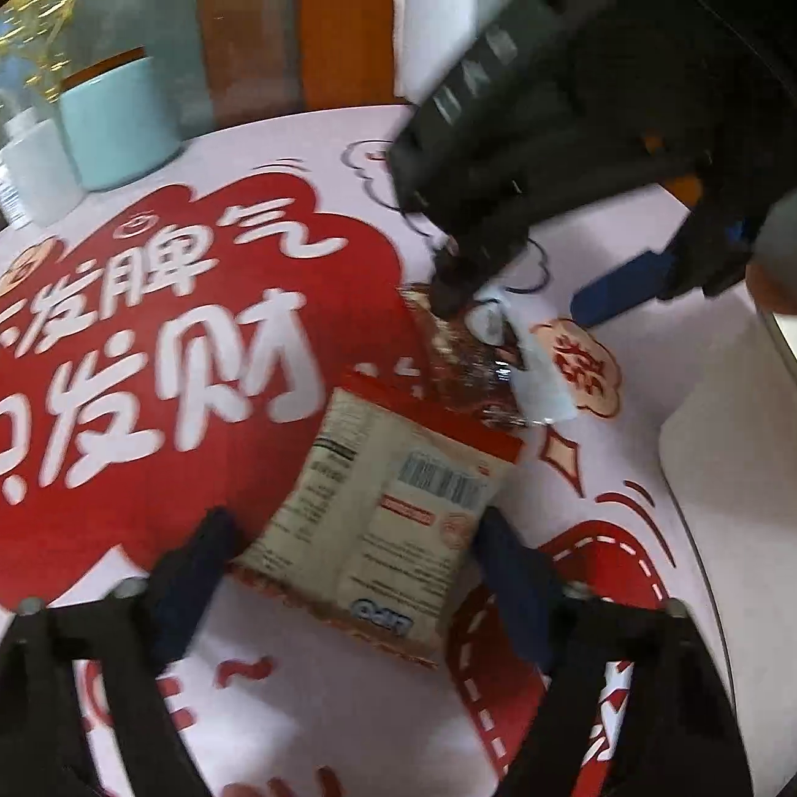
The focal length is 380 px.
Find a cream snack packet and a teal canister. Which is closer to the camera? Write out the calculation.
Cream snack packet: pixel (397, 482), depth: about 11.5 cm
Teal canister: pixel (141, 142), depth: about 24.0 cm
Compare the depths: 11.5 < 24.0
Answer: cream snack packet
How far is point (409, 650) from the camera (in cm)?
9.6
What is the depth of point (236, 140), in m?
0.295
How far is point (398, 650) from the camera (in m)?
0.096
